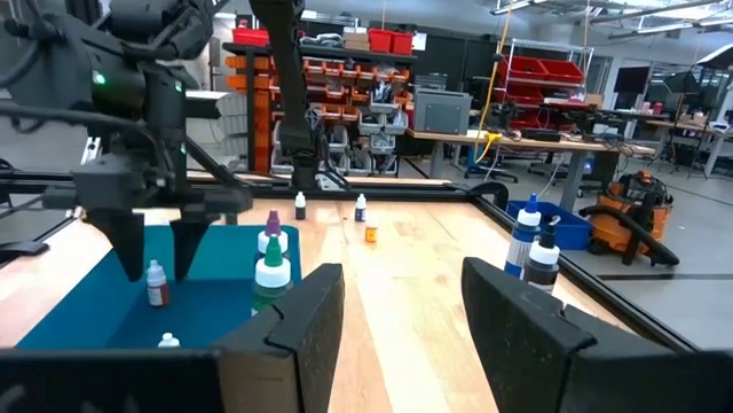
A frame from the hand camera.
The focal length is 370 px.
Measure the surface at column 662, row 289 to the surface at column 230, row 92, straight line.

306 cm

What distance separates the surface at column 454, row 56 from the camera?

402 cm

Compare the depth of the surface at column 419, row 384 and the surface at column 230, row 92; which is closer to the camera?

The surface at column 419, row 384

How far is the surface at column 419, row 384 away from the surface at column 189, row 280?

29 cm

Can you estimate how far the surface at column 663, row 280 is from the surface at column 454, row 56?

285 cm

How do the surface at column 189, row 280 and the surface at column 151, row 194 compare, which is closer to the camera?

The surface at column 151, row 194

